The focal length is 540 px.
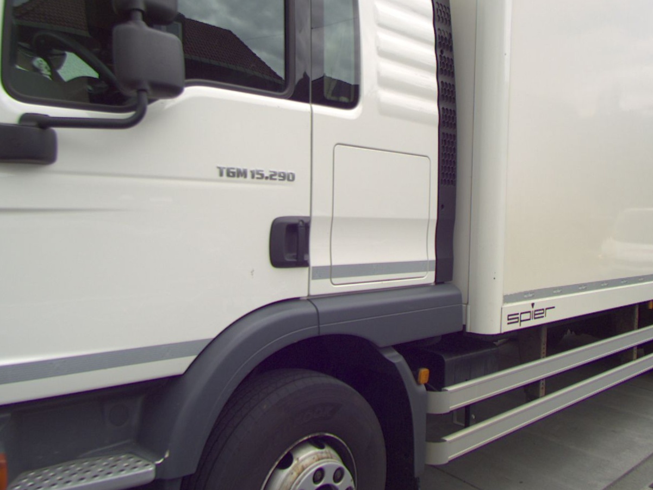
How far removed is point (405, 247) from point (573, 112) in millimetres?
1470

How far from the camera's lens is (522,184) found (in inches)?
110

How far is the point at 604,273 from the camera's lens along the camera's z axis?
329 cm

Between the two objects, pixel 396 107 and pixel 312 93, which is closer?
pixel 312 93

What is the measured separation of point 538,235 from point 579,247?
0.48 meters

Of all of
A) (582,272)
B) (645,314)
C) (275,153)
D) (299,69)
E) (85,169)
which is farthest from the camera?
(645,314)

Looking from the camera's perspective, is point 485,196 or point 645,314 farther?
point 645,314

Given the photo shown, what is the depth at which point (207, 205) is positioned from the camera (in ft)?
5.56

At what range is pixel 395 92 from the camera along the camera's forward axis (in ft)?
7.66

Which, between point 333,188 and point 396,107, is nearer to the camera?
point 333,188

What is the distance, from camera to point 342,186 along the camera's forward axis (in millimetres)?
2097

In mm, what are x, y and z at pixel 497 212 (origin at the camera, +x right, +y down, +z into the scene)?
(848, -153, 2666)

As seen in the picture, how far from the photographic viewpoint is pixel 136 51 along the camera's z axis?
1440mm

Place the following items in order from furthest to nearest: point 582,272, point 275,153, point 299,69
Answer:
point 582,272 → point 299,69 → point 275,153

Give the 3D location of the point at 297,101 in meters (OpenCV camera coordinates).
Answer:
(-0.10, -0.49, 1.91)

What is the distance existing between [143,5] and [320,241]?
3.37ft

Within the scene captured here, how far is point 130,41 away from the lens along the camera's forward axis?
1.44m

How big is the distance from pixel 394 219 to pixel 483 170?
65cm

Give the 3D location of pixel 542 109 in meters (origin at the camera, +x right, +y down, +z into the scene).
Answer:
(1.17, -0.70, 2.89)

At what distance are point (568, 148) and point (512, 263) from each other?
848 millimetres

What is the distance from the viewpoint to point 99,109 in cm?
143

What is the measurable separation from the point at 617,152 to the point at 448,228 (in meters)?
1.67

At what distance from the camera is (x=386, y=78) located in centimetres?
205
